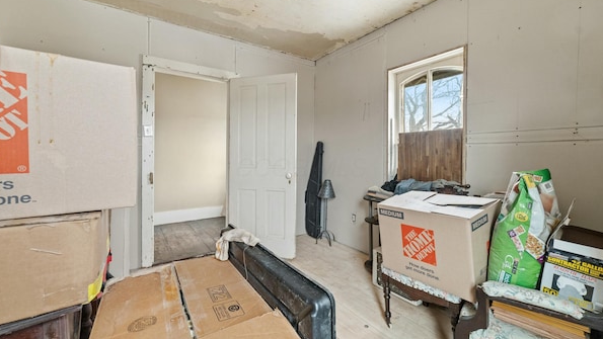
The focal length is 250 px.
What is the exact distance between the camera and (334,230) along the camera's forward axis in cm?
364

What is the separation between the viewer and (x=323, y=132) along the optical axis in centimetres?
380

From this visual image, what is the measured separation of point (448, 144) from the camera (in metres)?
2.41

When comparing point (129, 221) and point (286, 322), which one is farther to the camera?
point (129, 221)

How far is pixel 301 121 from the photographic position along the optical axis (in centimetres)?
384

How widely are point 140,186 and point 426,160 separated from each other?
295cm

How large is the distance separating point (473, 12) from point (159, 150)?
4.52 meters

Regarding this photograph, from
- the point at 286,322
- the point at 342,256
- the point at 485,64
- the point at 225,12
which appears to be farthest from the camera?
the point at 342,256

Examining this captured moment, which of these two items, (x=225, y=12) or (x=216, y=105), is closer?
(x=225, y=12)

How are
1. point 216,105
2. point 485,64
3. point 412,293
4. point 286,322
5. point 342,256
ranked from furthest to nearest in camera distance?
point 216,105
point 342,256
point 485,64
point 412,293
point 286,322

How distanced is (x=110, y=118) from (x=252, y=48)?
9.93 ft

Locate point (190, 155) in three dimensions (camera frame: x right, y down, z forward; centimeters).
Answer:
(-201, -26, 458)

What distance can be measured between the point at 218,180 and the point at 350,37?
11.0 ft

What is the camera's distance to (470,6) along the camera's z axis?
85.2 inches

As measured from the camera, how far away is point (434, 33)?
2425 millimetres

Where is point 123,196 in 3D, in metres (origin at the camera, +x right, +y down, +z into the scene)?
(-0.51, 0.08, 0.73)

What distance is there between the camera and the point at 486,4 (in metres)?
2.07

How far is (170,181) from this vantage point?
174 inches

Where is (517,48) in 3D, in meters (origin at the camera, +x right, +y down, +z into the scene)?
(1.62, -0.91, 1.91)

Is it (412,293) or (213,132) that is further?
(213,132)

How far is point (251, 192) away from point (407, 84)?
86.6 inches

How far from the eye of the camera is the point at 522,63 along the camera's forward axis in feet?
6.20

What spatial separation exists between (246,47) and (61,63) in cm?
297
